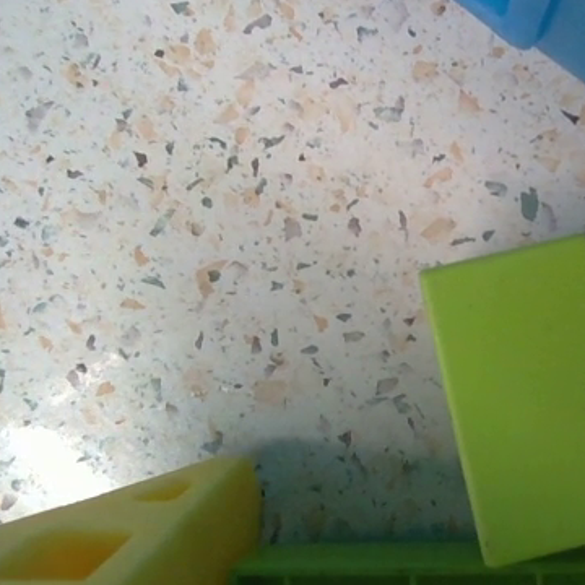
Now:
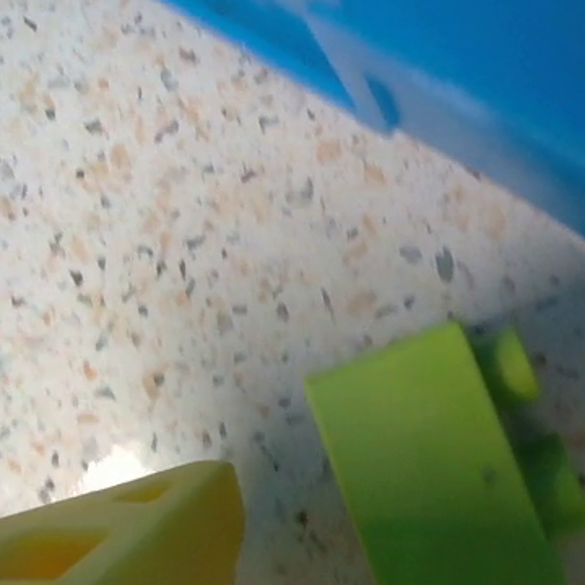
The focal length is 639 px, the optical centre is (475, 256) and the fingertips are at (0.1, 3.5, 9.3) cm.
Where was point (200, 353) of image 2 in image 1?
[262, 254]
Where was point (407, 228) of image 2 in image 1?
[495, 161]
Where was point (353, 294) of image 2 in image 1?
[431, 219]
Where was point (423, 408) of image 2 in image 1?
[542, 317]
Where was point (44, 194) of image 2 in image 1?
[118, 67]
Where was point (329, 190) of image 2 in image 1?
[420, 111]
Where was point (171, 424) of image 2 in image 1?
[221, 323]
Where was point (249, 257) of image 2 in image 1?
[327, 165]
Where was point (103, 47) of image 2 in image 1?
out of view
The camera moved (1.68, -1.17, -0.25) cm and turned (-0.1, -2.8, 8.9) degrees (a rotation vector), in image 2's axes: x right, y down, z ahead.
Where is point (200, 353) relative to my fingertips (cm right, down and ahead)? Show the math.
Match in image 1: (262, 254)
Lens distortion: small
Corrected for the turn = (262, 254) rotated by (0.1, 2.8, -8.9) degrees = (298, 283)
Disparity in x = 298 - 200 = 98 px
Pixels from centre = 298 - 475 = -177 px
Depth = (focal length × move right - pixels from centre × move ahead) / disparity = (639 × 1.68 - (-177) × (-0.25)) / 98 = (1073.52 - 44.25) / 98 = 1029.27 / 98 = 10.5 cm
Right of the camera = (x - centre x) × depth / focal length = (200 - 475) × 10.5 / 639 = -4.5 cm
Down from the camera = (y - centre y) × depth / focal length = (353 - 256) × 10.5 / 639 = 1.6 cm
From the fingertips = (right, down, depth) - fingertips = (-4.5, 1.6, 10.5) - (0.1, 3.5, 9.3) = (-4.6, -1.9, 1.2) cm
Would the fingertips close on that exact spot? no
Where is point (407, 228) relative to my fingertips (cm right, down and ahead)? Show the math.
Match in image 1: (495, 161)
Lens distortion: small
Corrected for the turn = (495, 161) rotated by (0.1, 2.8, -8.9) degrees = (511, 155)
Disparity in x = 511 - 407 = 104 px
Pixels from centre = 511 - 475 = 36 px
Depth = (focal length × move right - pixels from centre × move ahead) / disparity = (639 × 1.68 - 36 × (-0.25)) / 104 = (1073.52 - (-9)) / 104 = 1082.52 / 104 = 10.4 cm
Right of the camera = (x - centre x) × depth / focal length = (407 - 475) × 10.4 / 639 = -1.1 cm
Down from the camera = (y - centre y) × depth / focal length = (228 - 256) × 10.4 / 639 = -0.5 cm
From the fingertips = (right, down, depth) - fingertips = (-1.1, -0.5, 10.4) - (0.1, 3.5, 9.3) = (-1.2, -4.0, 1.1) cm
Would the fingertips close on that exact spot? no
